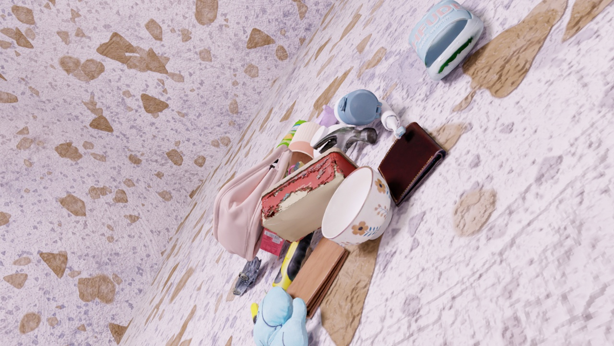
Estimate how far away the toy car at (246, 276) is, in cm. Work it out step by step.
Edge pixels: (259, 258), (235, 295)
True size parallel to the image plane ≈ 9.5 cm
Size in the image = √((259 - 235)² + (295 - 258)²) = 44 px
Focal length ≈ 440 px
Distance from the camera = focal length · true size / size in the image = 440 · 9.5 / 44 = 95.0 cm
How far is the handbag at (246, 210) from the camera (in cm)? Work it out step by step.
Edge pixels: (282, 144), (241, 257)
True size parallel to the image plane ≈ 24.0 cm
Size in the image = √((282 - 241)² + (257 - 144)²) = 120 px
Distance from the camera = focal length · true size / size in the image = 440 · 24.0 / 120 = 88.0 cm
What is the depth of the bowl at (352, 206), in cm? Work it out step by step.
Edge pixels: (358, 167), (358, 244)
True size parallel to the image plane ≈ 10.5 cm
Size in the image = 244 - 167 = 77 px
Distance from the camera = focal length · true size / size in the image = 440 · 10.5 / 77 = 60.0 cm
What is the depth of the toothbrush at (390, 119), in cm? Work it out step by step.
Edge pixels: (378, 100), (405, 132)
True size parallel to the image plane ≈ 6.8 cm
Size in the image = √((405 - 378)² + (132 - 100)²) = 42 px
Distance from the camera = focal length · true size / size in the image = 440 · 6.8 / 42 = 71.2 cm
